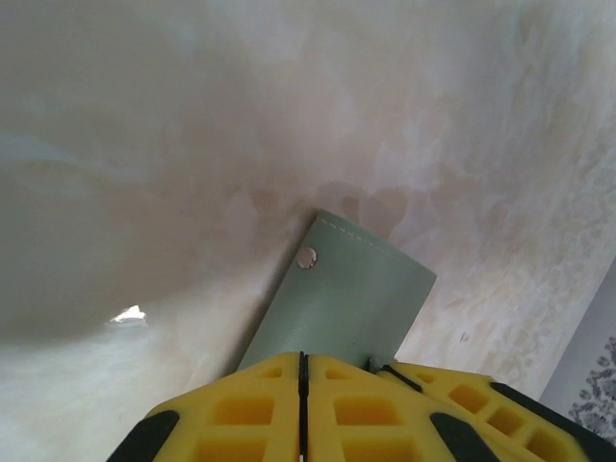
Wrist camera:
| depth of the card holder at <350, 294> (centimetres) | 12.3 |
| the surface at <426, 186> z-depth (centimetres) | 15.9 |
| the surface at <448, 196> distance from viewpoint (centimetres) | 17.4 |
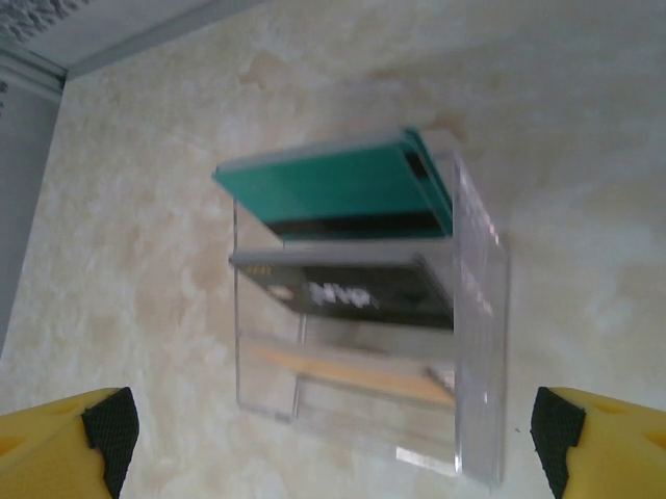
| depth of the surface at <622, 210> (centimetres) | 15.2 |
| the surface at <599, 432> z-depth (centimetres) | 7.2 |
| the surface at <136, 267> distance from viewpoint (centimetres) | 34.0 |
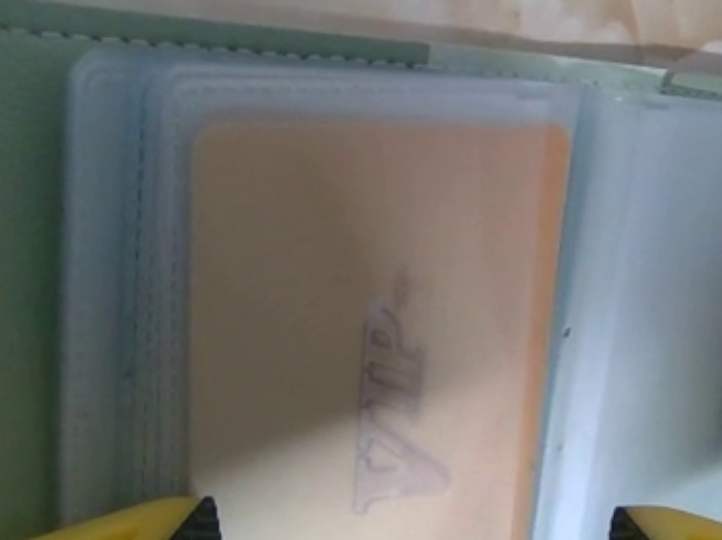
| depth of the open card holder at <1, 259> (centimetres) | 8.8 |
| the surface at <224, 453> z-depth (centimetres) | 9.6 |
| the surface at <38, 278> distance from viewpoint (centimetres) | 9.1 |
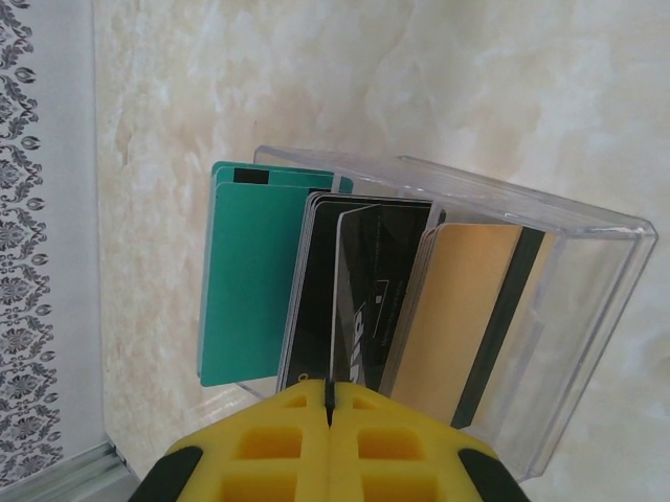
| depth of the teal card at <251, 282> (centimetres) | 15.7 |
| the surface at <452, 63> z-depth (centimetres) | 15.9 |
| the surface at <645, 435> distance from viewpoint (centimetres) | 13.6 |
